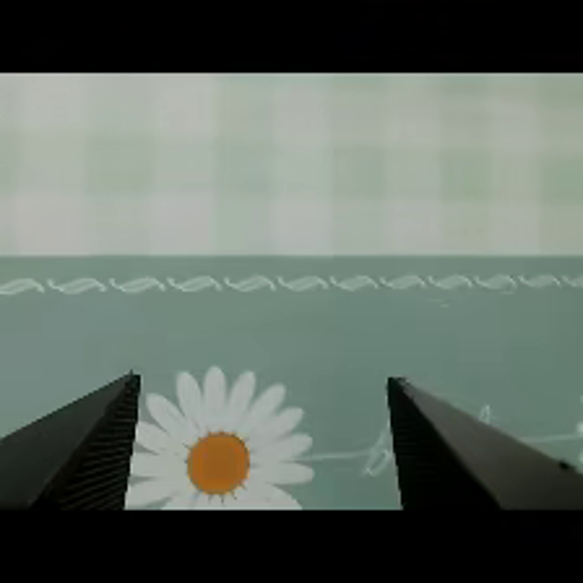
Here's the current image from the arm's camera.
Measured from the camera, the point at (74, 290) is 36.5cm away.
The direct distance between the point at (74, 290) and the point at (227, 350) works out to 9.7cm.
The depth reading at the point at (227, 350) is 38.3cm.
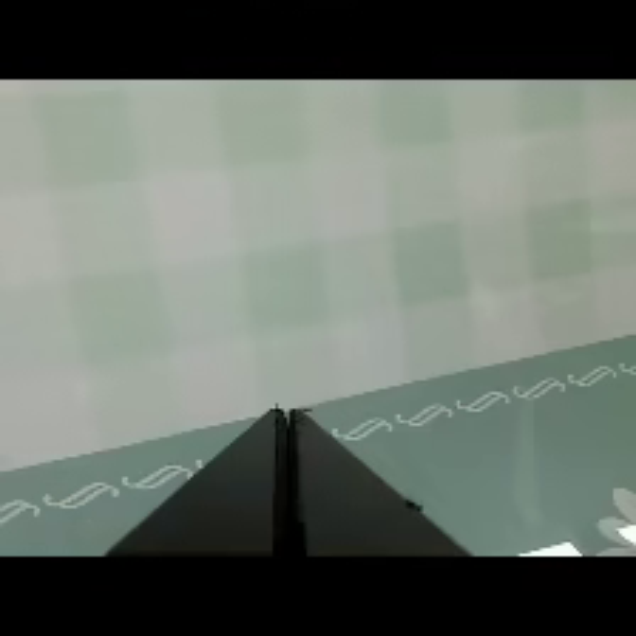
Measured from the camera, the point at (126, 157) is 30.3cm away.
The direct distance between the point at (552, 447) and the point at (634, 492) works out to 6.6cm.
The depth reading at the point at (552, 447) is 38.1cm.
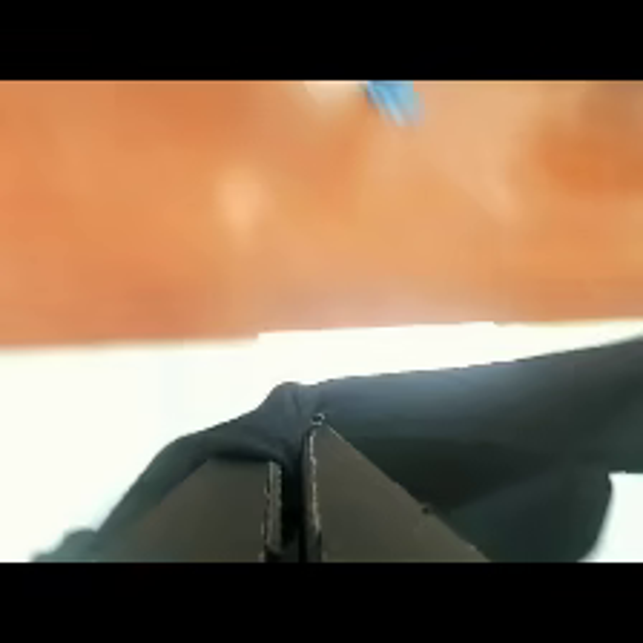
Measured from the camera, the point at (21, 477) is 66.4cm away.
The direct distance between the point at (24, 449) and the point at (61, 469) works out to 4.2cm.
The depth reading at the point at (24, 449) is 68.3cm.
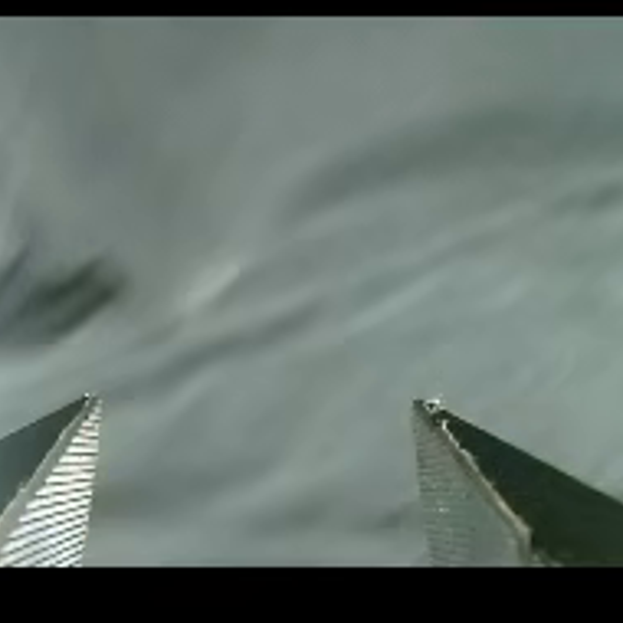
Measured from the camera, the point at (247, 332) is 22.8cm away.
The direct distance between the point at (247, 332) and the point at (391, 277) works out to 4.6cm.
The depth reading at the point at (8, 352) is 20.2cm.
